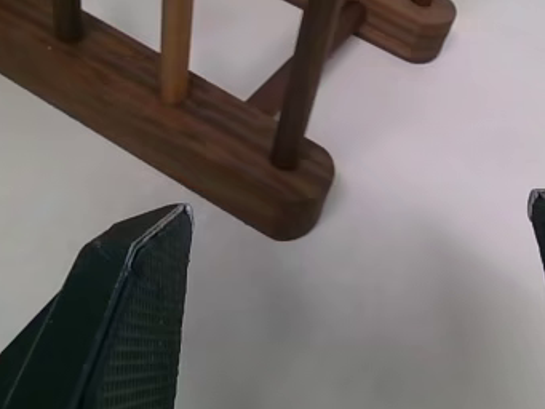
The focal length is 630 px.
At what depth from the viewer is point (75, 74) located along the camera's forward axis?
17.7 centimetres

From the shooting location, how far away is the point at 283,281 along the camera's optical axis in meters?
0.16

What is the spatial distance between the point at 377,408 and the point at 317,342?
0.02 meters

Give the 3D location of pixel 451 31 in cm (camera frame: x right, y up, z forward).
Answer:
(7.2, 7.0, 24.7)

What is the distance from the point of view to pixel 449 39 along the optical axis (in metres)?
0.24

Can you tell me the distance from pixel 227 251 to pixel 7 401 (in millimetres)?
104

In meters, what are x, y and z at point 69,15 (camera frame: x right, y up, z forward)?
(-0.057, 0.053, 0.178)

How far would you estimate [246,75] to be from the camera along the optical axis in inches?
8.38

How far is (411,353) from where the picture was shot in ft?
0.49

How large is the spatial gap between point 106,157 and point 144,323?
11.1cm

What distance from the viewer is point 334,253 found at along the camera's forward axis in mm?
169

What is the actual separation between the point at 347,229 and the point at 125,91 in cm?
7.2

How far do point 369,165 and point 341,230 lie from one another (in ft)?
0.09

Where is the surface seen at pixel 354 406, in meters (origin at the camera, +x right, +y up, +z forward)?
(0.018, -0.044, 0.137)

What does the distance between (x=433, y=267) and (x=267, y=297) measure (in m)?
0.05

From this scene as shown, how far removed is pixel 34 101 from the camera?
187mm

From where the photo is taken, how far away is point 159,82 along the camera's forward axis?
0.18 m

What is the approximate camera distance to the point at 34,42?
182mm
